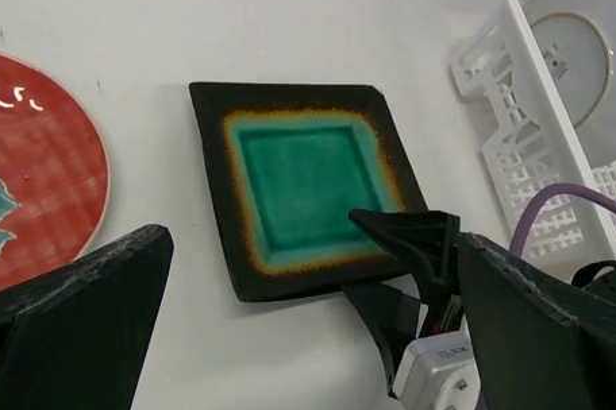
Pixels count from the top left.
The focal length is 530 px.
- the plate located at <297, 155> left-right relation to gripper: Left.
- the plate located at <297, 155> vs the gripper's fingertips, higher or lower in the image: Higher.
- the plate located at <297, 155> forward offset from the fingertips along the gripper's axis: 25.7 cm.
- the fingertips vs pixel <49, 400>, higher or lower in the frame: Higher.
